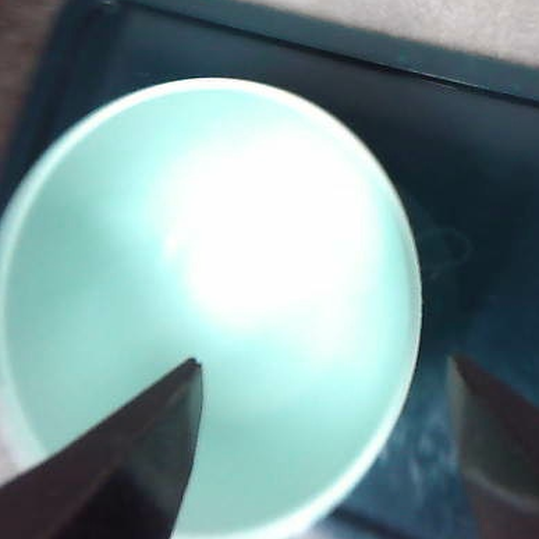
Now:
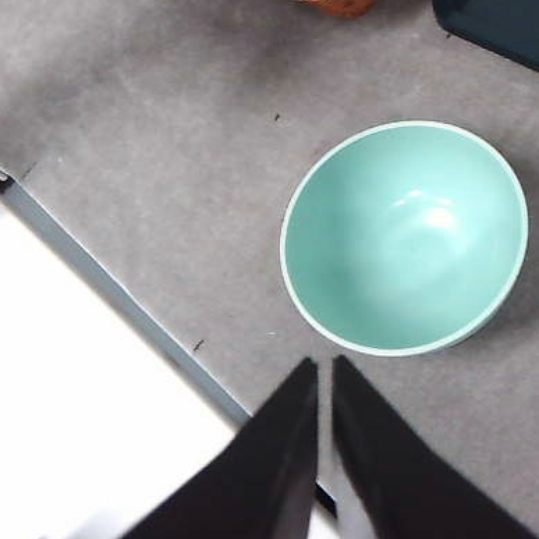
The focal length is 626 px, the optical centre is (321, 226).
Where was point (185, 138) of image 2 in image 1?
out of view
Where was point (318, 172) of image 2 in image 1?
out of view
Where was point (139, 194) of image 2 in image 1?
out of view
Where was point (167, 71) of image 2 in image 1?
out of view
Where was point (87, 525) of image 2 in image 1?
out of view
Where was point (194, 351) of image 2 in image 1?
out of view
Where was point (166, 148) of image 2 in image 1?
out of view
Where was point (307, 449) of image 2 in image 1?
on the gripper
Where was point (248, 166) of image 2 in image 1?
out of view
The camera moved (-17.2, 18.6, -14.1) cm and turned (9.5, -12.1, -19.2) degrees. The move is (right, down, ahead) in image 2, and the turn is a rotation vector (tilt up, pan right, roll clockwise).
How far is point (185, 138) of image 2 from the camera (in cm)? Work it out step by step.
Same point in image 1: out of view, so can't triangulate
Depth by eye ~ 44.3 cm
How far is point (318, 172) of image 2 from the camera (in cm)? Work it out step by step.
Same point in image 1: out of view, so can't triangulate
Depth by eye ~ 33.0 cm
